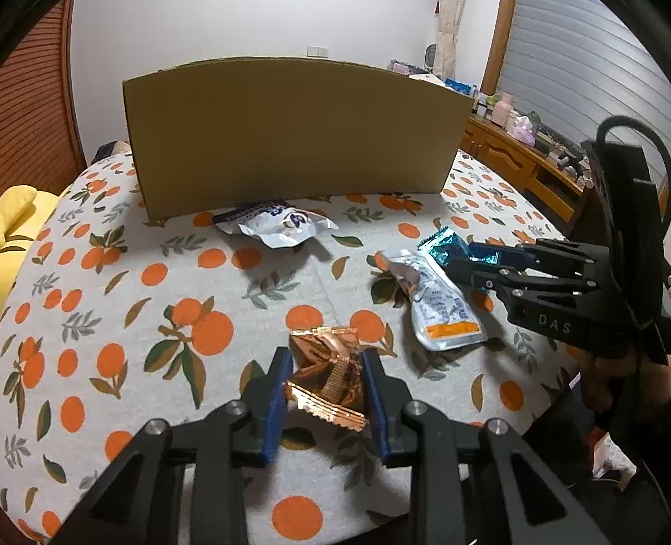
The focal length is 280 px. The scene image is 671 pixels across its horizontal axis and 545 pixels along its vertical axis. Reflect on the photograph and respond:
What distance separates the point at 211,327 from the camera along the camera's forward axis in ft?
0.454

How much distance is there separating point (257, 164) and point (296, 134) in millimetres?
39

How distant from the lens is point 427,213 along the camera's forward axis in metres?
0.261

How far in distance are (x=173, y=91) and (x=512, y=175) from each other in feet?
4.985

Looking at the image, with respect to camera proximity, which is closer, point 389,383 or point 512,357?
point 389,383

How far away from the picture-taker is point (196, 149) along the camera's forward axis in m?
0.168

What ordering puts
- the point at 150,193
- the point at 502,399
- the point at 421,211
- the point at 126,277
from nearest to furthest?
the point at 502,399
the point at 126,277
the point at 150,193
the point at 421,211

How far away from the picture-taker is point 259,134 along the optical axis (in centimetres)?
18.0

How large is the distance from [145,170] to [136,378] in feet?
0.487

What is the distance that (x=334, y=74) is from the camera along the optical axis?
161 mm

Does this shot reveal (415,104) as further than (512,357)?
Yes

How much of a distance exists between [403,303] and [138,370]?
163mm

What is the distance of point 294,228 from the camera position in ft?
0.559

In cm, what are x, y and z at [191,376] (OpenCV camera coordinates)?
(-7.2, 5.2, 11.6)

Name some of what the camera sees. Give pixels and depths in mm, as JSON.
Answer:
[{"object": "crinkly copper packet", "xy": [327, 382], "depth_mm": 113}]

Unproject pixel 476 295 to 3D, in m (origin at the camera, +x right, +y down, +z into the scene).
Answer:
(0.107, 0.016, 0.189)

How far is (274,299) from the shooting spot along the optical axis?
0.159m

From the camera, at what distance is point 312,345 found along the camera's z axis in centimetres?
12.6
